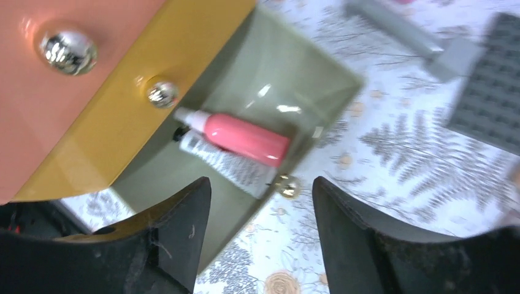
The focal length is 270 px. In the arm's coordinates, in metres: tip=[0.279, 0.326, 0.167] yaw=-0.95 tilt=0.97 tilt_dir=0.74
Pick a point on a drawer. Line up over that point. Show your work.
Drawer: pixel (46, 96)
Going straight down, the gripper lands at: (281, 178)
Error right in the picture ~ -0.105 m
Error up in the picture ~ 0.046 m
Picture right, in the arm's axes = (cos(yaw), sin(yaw)) = (cos(-0.95), sin(-0.95)) = (0.582, -0.813)
Picture up, in the arm's axes = (-sin(yaw), cos(yaw)) = (0.813, 0.582)
Move = error right * picture right + error up * picture up = -0.105 * (0.582, -0.813) + 0.046 * (0.813, 0.582) = (-0.024, 0.112) m
Target = tip + move = (0.279, 0.326) + (-0.024, 0.112) = (0.255, 0.438) m
Length of the move = sqrt((-0.024)**2 + 0.112**2) = 0.115 m
Lined up already (within 0.02 m)? 0.115 >= 0.02, so no
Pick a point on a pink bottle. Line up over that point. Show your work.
Pink bottle: pixel (235, 135)
Going straight down, the gripper lands at: (281, 178)
Error right in the picture ~ -0.047 m
Error up in the picture ~ 0.044 m
Picture right, in the arm's axes = (cos(yaw), sin(yaw)) = (cos(-0.95), sin(-0.95)) = (0.582, -0.813)
Picture up, in the arm's axes = (-sin(yaw), cos(yaw)) = (0.813, 0.582)
Move = error right * picture right + error up * picture up = -0.047 * (0.582, -0.813) + 0.044 * (0.813, 0.582) = (0.008, 0.064) m
Target = tip + move = (0.279, 0.326) + (0.008, 0.064) = (0.287, 0.390) m
Length of the move = sqrt(0.008**2 + 0.064**2) = 0.064 m
Lined up already (within 0.02 m)? 0.064 >= 0.02, so no
